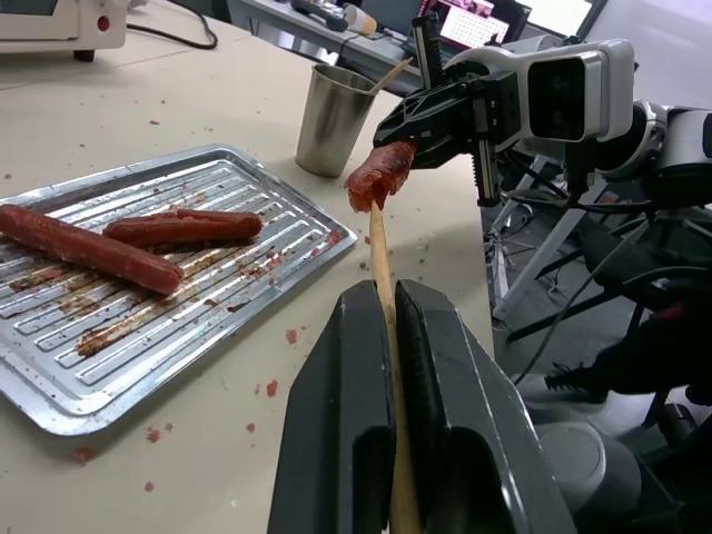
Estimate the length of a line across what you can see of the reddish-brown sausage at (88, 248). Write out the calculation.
True size ≈ 1.7 cm
Edges: (83, 265), (94, 233)
Size in the image = √((94 − 83)² + (265 − 233)²) = 34 px
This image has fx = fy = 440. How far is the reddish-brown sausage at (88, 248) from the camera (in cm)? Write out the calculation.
Depth = focal length × true size / size in the image = 440 × 1.7 / 34 = 22.0 cm
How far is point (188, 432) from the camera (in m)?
0.18
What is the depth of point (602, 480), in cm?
36.0
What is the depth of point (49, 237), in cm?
21.1
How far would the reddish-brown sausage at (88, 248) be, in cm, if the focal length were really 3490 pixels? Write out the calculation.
Depth = focal length × true size / size in the image = 3490 × 1.7 / 34 = 174.5 cm
